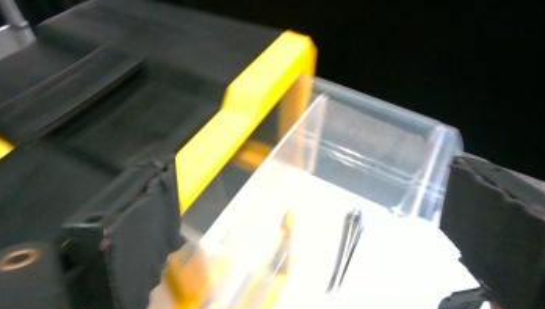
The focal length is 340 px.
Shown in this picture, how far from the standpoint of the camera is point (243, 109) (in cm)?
16.0

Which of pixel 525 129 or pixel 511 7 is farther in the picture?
pixel 525 129

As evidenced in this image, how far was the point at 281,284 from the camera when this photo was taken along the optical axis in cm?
39.8

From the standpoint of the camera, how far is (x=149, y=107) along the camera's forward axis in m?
0.161

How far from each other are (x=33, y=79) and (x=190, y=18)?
91 mm

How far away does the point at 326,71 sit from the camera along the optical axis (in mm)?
1323

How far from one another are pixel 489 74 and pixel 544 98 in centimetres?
16.7

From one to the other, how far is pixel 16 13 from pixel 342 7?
118.8 centimetres

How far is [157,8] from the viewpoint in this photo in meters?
0.216

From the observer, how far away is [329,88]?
0.196 meters

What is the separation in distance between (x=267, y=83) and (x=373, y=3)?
105.0 centimetres

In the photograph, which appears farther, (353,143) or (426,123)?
(353,143)

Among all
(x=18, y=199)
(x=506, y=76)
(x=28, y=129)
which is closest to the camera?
(x=18, y=199)

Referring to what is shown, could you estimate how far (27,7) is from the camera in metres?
1.631

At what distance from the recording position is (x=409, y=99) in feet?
4.036

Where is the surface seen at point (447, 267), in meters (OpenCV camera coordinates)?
(0.226, 0.146, 0.429)

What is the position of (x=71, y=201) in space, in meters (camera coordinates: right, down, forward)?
(-0.068, 0.016, 0.115)
